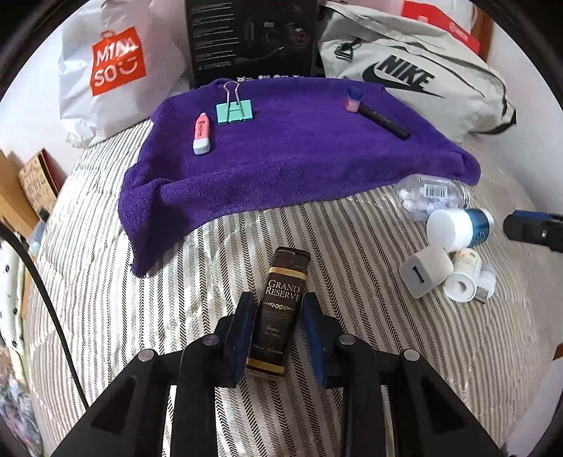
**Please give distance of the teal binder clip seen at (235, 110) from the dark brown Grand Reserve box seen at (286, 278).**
~21 cm

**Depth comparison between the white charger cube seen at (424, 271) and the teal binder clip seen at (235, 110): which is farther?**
the teal binder clip

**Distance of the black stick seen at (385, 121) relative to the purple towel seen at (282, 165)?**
~20 cm

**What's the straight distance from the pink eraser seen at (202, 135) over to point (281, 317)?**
~19 cm

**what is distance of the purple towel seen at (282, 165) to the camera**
~14 cm

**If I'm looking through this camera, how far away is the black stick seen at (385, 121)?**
~23 cm

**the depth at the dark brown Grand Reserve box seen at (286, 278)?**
~12 cm

